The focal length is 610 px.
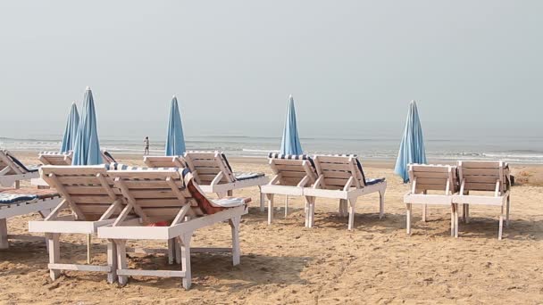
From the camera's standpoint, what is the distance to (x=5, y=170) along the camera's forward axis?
9195 millimetres

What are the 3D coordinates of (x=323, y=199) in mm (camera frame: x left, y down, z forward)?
(-948, 851, 11078)

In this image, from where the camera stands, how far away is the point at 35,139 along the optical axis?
5491cm

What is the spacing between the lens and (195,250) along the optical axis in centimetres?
599

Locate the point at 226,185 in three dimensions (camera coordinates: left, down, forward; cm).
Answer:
(63, 45, 849)

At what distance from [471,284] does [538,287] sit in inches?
20.9

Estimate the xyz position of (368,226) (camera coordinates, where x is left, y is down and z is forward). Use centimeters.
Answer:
(-130, 99, 819)

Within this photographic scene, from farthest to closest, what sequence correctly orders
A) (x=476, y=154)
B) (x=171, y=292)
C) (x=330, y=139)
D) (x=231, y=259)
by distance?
(x=330, y=139) → (x=476, y=154) → (x=231, y=259) → (x=171, y=292)

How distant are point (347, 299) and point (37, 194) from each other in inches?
131

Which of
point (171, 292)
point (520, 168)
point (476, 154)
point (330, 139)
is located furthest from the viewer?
point (330, 139)

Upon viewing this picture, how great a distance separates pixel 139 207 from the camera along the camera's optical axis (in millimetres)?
5266

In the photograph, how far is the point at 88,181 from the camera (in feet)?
16.8

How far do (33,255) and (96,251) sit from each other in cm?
62

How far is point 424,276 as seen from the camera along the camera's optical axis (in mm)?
5414

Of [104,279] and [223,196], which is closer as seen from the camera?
[104,279]

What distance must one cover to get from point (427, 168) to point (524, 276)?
8.15 ft

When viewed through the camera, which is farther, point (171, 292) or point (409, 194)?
point (409, 194)

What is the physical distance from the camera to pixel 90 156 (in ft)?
24.9

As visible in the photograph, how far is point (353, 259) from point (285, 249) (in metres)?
0.82

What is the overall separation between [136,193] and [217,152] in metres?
3.39

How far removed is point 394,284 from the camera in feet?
16.9

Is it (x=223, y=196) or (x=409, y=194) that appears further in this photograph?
(x=223, y=196)

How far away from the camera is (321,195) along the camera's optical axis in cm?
799
